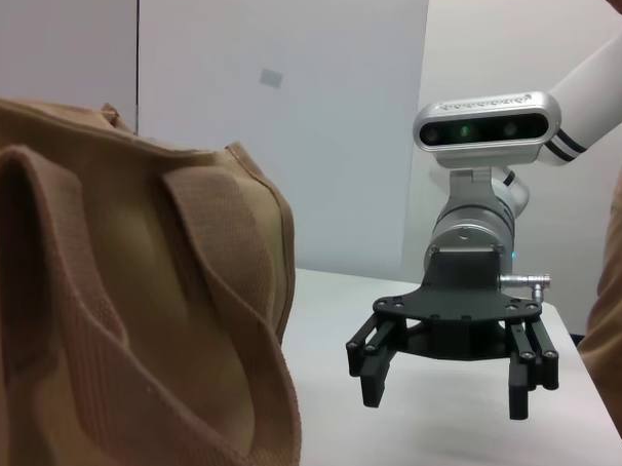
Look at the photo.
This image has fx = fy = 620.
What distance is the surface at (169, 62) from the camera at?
~87 cm

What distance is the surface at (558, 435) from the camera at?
~50 cm

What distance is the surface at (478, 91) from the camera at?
~222 cm

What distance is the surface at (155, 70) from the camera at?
~87 cm

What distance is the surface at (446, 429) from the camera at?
~50 cm

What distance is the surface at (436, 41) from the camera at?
~219 cm

